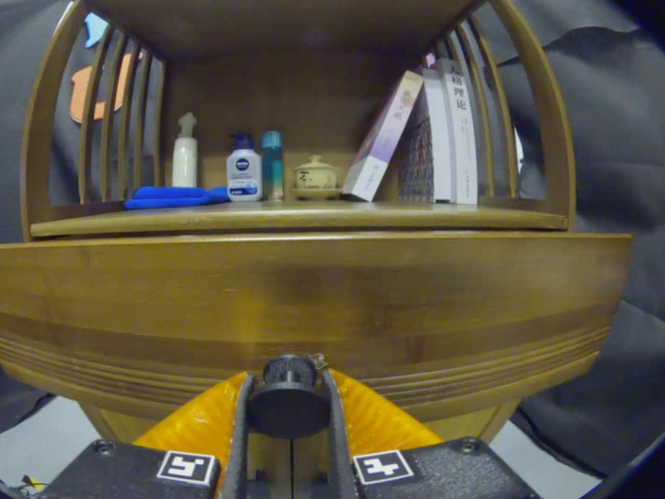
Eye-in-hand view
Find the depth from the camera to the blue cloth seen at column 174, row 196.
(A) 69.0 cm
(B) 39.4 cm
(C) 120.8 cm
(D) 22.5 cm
B
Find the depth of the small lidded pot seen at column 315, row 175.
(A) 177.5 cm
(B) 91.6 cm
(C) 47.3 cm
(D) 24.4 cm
C
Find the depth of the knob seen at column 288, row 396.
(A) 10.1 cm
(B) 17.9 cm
A
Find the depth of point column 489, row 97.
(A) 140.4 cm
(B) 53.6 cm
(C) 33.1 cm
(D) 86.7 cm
C
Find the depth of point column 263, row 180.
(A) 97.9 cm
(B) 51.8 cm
B
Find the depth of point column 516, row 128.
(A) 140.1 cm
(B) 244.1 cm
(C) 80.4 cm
C
